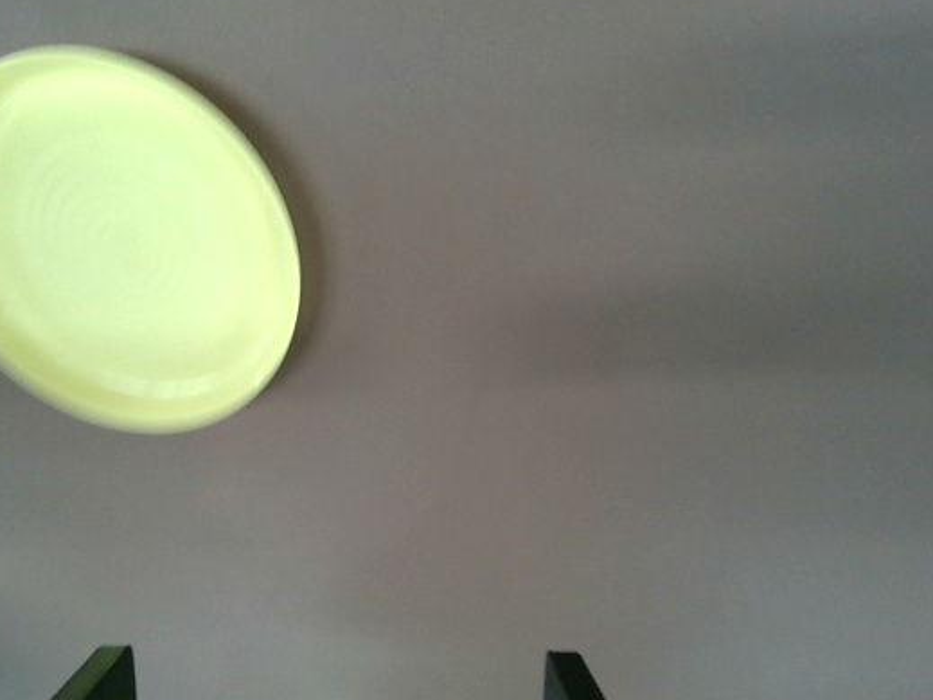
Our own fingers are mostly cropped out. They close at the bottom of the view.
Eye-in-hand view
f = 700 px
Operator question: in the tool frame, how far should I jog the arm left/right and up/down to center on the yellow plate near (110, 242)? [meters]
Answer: left by 0.127 meters, up by 0.124 meters
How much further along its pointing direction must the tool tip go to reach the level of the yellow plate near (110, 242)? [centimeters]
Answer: 19.7 centimeters
